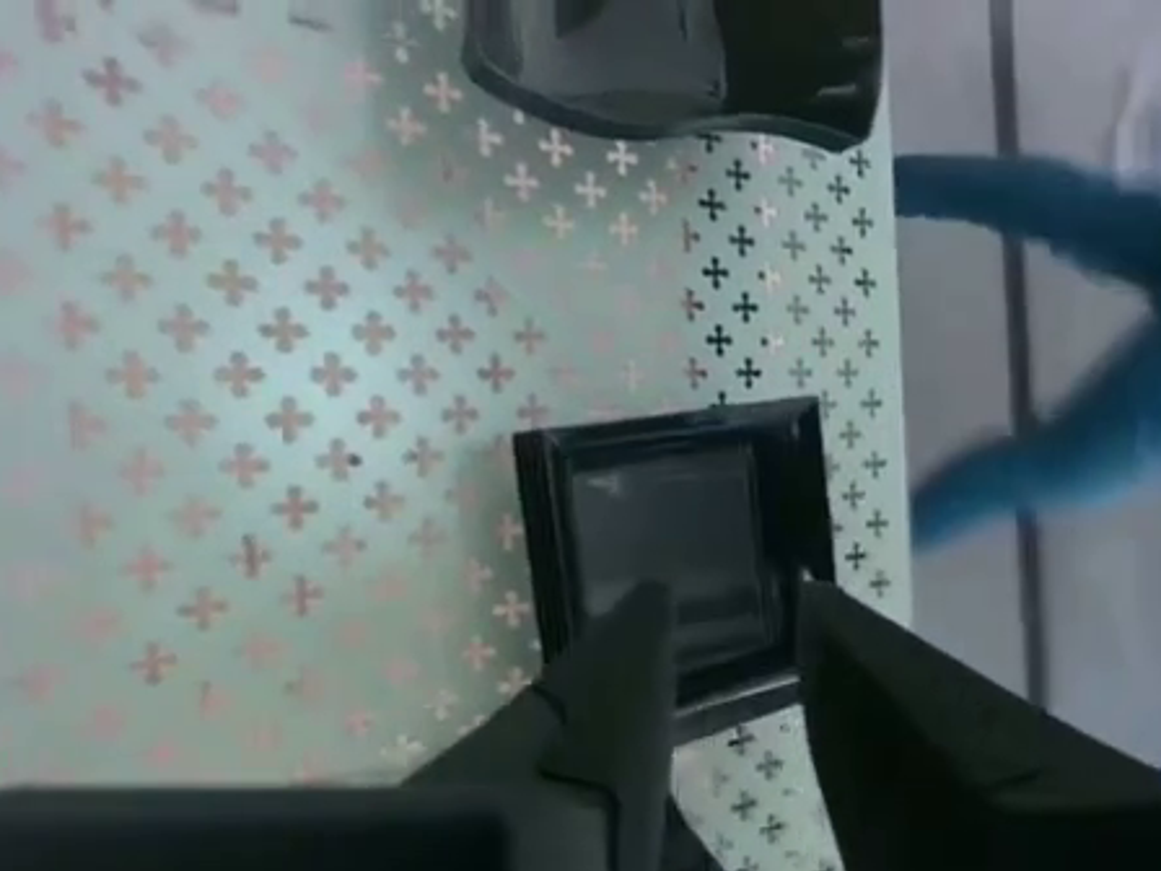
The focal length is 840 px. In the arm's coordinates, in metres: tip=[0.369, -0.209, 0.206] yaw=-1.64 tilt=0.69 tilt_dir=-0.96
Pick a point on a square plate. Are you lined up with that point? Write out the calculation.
Square plate: at (669, 550)
Going straight down, the gripper lands at: (563, 591)
Gap right in the image ≈ 0.021 m
Gap up in the image ≈ 0.007 m
Image right, in the arm's axes = (cos(yaw), sin(yaw)) = (cos(-1.64), sin(-1.64)) = (-0.069, -0.998)
Image up, in the arm's axes = (-sin(yaw), cos(yaw)) = (0.998, -0.069)
Move = gap right × image right + gap up × image up = 0.021 × (-0.069, -0.998) + 0.007 × (0.998, -0.069) = (0.006, -0.021) m
New position = tip + move = (0.369, -0.209) + (0.006, -0.021) = (0.375, -0.230) m
Length of the move = √(0.006² + (-0.021)²) = 0.022 m
Lined up (within 0.02 m)? 0.022 ≥ 0.02, so no
